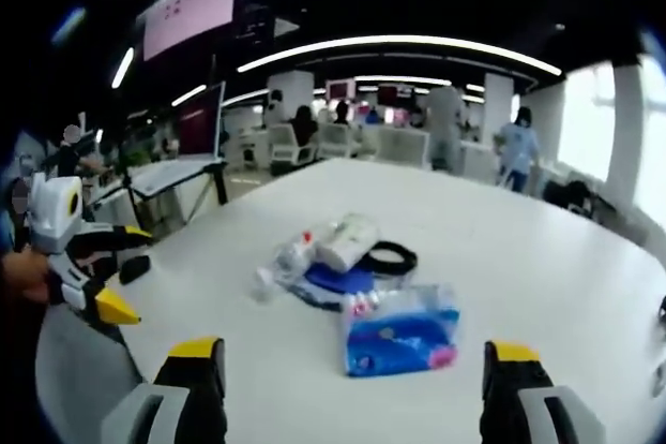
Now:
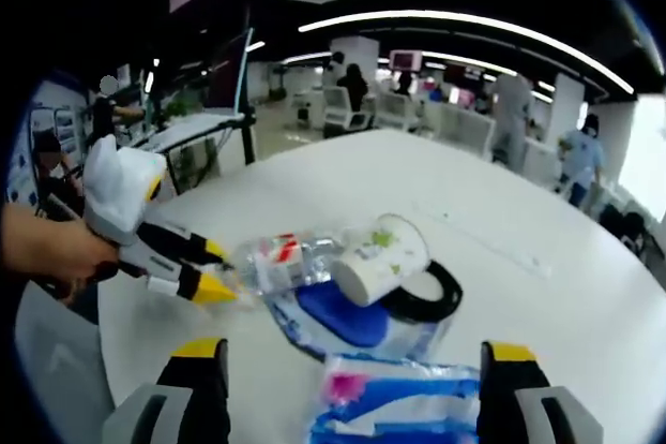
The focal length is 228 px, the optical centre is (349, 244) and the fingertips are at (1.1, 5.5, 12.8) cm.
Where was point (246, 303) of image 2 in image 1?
[271, 291]
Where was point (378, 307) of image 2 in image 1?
[361, 273]
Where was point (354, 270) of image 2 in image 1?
[330, 248]
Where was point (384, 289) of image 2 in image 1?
[354, 256]
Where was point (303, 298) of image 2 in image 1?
[310, 276]
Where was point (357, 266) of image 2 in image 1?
[331, 246]
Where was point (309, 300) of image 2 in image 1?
[314, 277]
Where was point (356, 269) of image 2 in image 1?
[330, 247]
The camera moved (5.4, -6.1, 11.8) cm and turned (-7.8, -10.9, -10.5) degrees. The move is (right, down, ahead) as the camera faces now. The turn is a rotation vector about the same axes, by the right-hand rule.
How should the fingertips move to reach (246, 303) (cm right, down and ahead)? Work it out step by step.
Match in image 1: (271, 291)
Lens distortion: small
Corrected for the turn = (271, 291) rotated by (7.8, 10.9, 10.5) degrees = (314, 248)
Parallax in x = 314 - 246 = 68 px
Pixels from centre = 314 - 349 = -35 px
Depth = (focal length · move right - pixels from centre · move ahead) / parallax = (228 · 5.4 - (-35) · 11.8) / 68 = (1231.2 - (-413)) / 68 = 1644.2 / 68 = 24.2 cm
Right of the camera ≈ -12.3 cm
Down from the camera ≈ 7.0 cm
Offset = (right, down, depth) - fingertips = (-12.3, 7.0, 24.2) - (1.1, 5.5, 12.8) = (-13.4, 1.5, 11.4) cm
Is that point where the fingertips would close? no
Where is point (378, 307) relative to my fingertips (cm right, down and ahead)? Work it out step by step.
Match in image 1: (361, 273)
Lens distortion: small
Corrected for the turn = (361, 273) rotated by (7.8, 10.9, 10.5) degrees = (402, 248)
Parallax in y = 248 - 307 = -59 px
Pixels from centre = 248 - 244 = 4 px
Depth = (focal length · move down - pixels from centre · move ahead) / parallax = (228 · (-6.1) - 4 · 11.8) / (-59) = (-1390.8 - 47.2) / (-59) = -1438 / (-59) = 24.4 cm
Right of the camera ≈ 3.2 cm
Down from the camera ≈ 7.0 cm
Offset = (right, down, depth) - fingertips = (3.2, 7.0, 24.4) - (1.1, 5.5, 12.8) = (2.1, 1.5, 11.6) cm
Is that point where the fingertips would close? no
